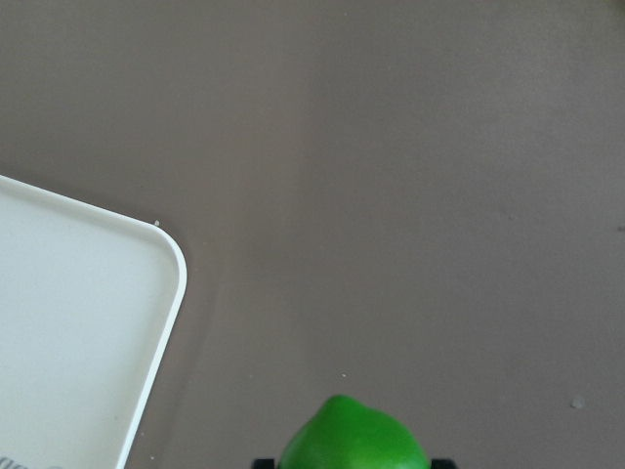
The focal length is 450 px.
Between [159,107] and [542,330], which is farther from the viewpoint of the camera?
[159,107]

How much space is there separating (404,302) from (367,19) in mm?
179

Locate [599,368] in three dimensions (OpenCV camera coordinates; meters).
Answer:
(0.144, 0.069, 0.227)

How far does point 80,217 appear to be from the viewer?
0.303m

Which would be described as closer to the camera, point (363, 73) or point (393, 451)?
point (393, 451)

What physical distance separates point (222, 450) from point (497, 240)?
196mm

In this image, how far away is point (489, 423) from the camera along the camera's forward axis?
23.3cm

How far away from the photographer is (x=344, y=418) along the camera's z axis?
0.163 m

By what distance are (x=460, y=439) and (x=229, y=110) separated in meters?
0.237

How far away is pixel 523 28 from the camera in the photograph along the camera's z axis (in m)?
0.265

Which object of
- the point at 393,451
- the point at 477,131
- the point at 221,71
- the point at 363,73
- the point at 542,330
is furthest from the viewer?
the point at 221,71

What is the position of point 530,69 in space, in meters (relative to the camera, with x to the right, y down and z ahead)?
(0.125, -0.094, 0.260)

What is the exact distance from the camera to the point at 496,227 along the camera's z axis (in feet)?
0.818

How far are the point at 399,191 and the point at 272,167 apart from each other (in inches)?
3.15

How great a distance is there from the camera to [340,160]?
275mm

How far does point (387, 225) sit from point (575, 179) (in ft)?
0.342

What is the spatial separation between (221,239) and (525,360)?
185 mm

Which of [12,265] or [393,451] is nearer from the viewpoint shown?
[393,451]

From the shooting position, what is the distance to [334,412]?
0.169m

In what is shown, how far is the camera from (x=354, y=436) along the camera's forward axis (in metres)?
0.151

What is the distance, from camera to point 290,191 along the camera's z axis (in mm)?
278

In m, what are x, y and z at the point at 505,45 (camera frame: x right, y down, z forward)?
(0.113, -0.111, 0.266)

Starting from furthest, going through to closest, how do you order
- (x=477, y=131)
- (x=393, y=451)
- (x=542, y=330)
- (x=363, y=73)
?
(x=363, y=73)
(x=477, y=131)
(x=542, y=330)
(x=393, y=451)
